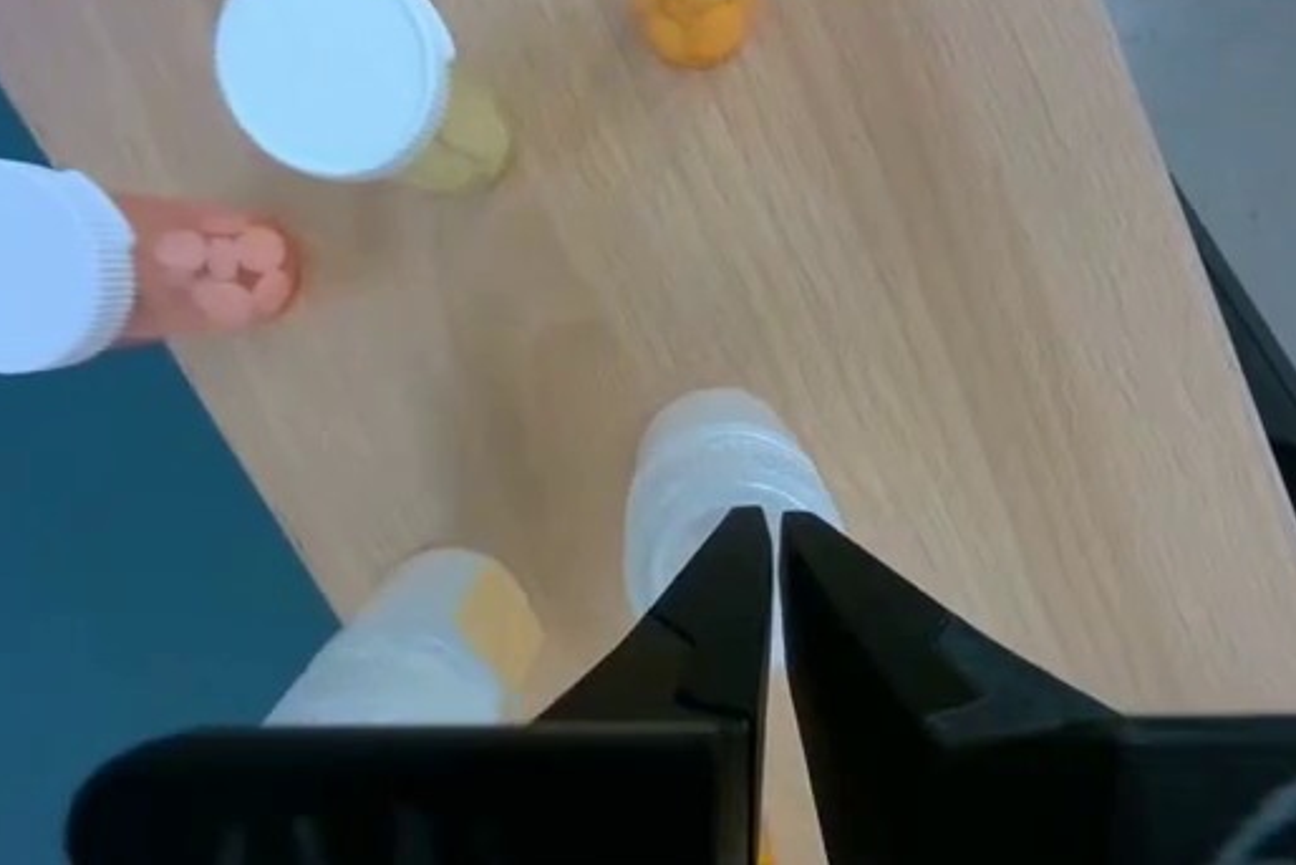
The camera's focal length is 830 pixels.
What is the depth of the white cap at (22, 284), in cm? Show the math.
Physical size ≈ 2.6 cm
Endpoints: (22, 165), (22, 371)
Size in the image = 371 − 165 = 206 px
Depth = focal length × physical size / size in the image = 830 × 2.6 / 206 = 10.5 cm
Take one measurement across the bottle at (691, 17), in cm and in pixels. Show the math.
Physical size ≈ 2.0 cm
Endpoints: (639, 17), (750, 17)
Size in the image = 750 − 639 = 111 px
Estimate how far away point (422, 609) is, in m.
0.144
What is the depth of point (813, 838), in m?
0.192
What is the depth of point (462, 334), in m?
0.166
